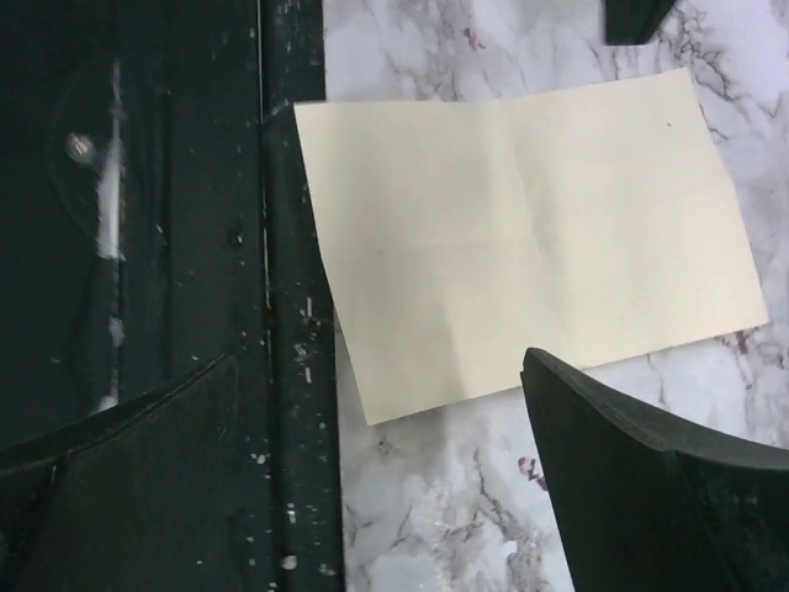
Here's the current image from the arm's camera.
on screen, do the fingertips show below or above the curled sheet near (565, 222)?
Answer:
below
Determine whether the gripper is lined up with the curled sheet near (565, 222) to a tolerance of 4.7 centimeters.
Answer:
no
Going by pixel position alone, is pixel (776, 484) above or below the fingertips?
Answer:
below
